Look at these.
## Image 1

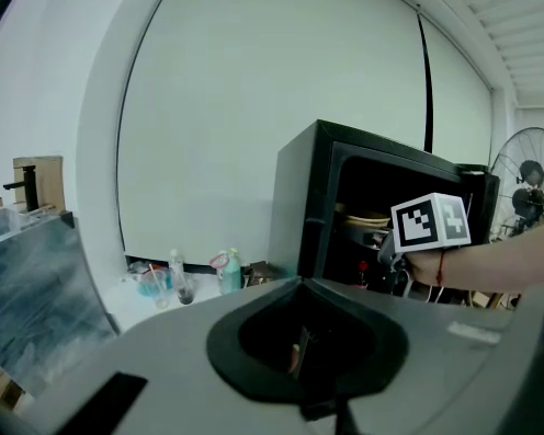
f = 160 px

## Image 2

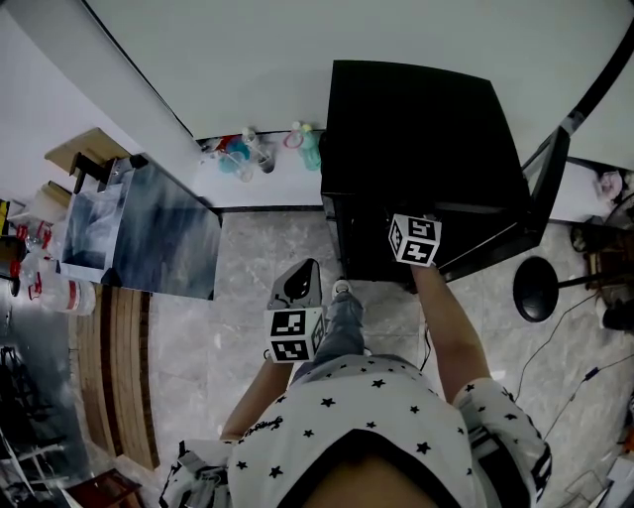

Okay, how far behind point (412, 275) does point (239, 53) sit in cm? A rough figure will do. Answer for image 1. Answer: about 35 cm
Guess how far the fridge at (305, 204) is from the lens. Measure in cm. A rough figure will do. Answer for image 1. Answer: about 17 cm
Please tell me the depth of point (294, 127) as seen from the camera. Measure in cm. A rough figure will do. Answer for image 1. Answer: about 66 cm
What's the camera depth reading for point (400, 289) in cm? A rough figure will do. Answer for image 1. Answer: about 19 cm
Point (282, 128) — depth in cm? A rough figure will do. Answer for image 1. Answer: about 66 cm
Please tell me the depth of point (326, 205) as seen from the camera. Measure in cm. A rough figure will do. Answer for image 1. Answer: about 17 cm
